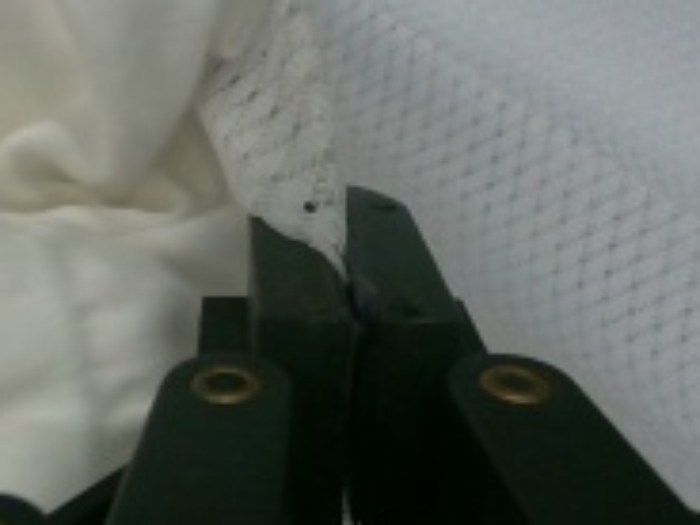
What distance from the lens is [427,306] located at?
0.086 metres

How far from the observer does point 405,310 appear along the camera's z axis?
8.5 cm

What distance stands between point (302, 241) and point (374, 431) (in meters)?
0.027

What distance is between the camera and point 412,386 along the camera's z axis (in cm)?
8.4

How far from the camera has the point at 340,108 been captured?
230mm

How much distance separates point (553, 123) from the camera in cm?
23.5

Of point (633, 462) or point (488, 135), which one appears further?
point (488, 135)

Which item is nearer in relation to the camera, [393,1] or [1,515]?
[1,515]

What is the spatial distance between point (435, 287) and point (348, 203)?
0.031 m

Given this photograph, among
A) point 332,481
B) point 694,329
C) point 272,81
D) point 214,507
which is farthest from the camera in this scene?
point 694,329

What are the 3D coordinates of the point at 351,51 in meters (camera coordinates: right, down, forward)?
(0.000, -0.060, 0.234)

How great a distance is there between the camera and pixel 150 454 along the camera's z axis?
0.065 m

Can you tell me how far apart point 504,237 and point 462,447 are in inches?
6.12

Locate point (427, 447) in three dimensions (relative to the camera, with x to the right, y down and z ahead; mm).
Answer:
(7, 18, 85)

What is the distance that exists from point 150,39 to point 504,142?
11.8 centimetres

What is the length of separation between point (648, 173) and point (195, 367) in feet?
0.614

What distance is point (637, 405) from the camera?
217mm

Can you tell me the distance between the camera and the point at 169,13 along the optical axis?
142 millimetres

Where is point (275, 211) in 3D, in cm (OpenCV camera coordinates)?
(-1.0, -0.7, 10.9)

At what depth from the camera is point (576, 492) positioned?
6.5 centimetres

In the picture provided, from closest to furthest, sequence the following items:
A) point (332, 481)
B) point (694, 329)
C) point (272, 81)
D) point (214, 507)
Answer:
point (214, 507) → point (332, 481) → point (272, 81) → point (694, 329)

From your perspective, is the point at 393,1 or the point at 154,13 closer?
the point at 154,13

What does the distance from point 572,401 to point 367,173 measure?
0.155m
